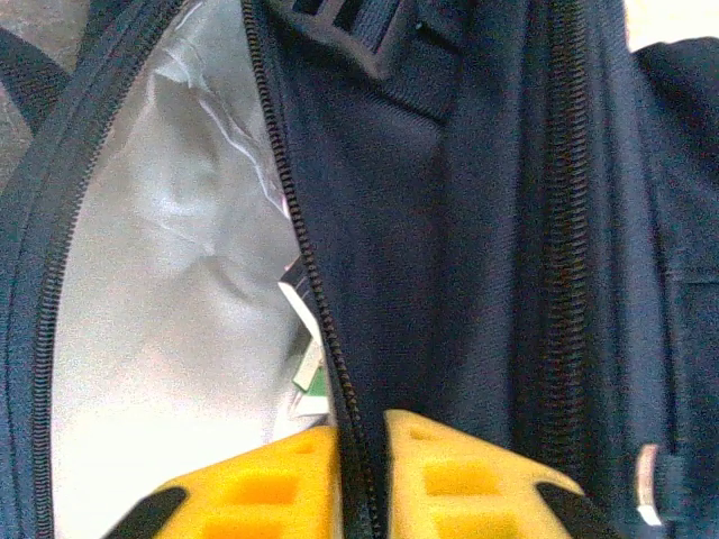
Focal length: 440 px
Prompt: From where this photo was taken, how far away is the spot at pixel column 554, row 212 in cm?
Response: approx. 9.8 centimetres

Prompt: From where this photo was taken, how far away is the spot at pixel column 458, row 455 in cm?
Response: approx. 7.1 centimetres

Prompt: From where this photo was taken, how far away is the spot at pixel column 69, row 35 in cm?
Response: approx. 16.7 centimetres

